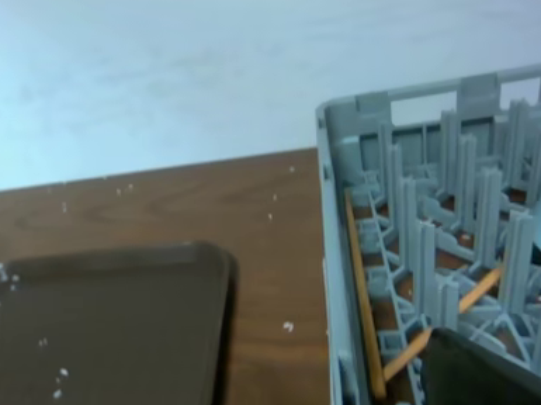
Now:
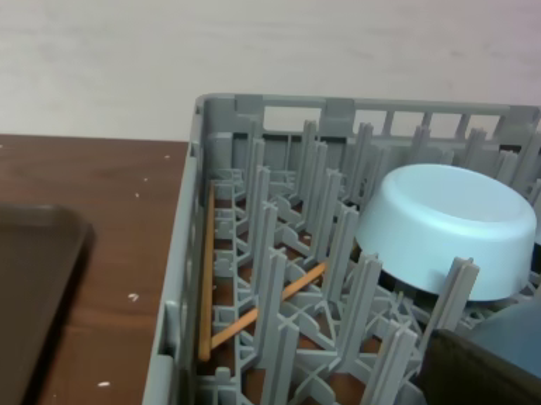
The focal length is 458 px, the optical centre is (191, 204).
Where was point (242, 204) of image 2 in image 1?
[383, 211]
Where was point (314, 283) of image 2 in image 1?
[488, 294]
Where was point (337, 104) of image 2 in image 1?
[477, 83]
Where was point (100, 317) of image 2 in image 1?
[260, 351]
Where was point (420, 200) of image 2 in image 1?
out of view
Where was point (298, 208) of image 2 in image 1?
[449, 206]
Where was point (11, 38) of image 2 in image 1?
[126, 85]
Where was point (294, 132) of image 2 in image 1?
[429, 123]
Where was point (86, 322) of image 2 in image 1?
[247, 358]
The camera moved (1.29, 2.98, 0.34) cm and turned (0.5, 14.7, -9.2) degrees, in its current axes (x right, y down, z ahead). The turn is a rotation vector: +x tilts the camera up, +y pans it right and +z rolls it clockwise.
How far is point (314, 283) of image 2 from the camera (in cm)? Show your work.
In image 1: (488, 294)
Lens distortion: small
Without the rotation = (488, 294) rotated by (-0.5, -14.7, 9.2) degrees = (327, 320)
Shift in y = 320 - 283 = 37 px
Pixels from centre = 320 - 204 = 116 px
Depth = (focal length × move down - pixels from centre × move ahead) / shift = (458 × 2.98 - 116 × 0.34) / 37 = (1364.84 - 39.44) / 37 = 1325.4 / 37 = 35.8 cm
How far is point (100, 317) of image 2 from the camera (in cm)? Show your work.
In image 1: (260, 351)
Lens distortion: small
Without the rotation = (260, 351) rotated by (-0.5, -14.7, 9.2) degrees = (117, 355)
Shift in y = 355 - 317 = 38 px
Pixels from centre = 355 - 204 = 151 px
Depth = (focal length × move down - pixels from centre × move ahead) / shift = (458 × 2.98 - 151 × 0.34) / 38 = (1364.84 - 51.34) / 38 = 1313.5 / 38 = 34.6 cm
